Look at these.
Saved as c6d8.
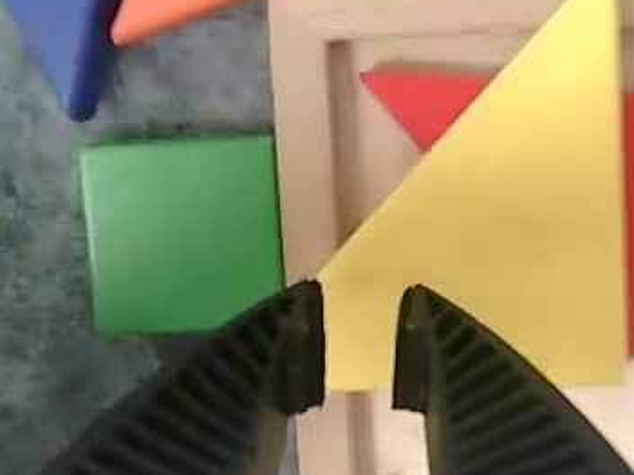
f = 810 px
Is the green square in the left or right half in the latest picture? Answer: left
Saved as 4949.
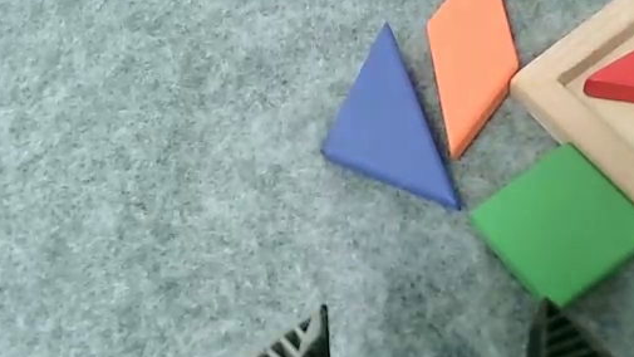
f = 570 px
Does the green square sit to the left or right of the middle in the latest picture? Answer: right
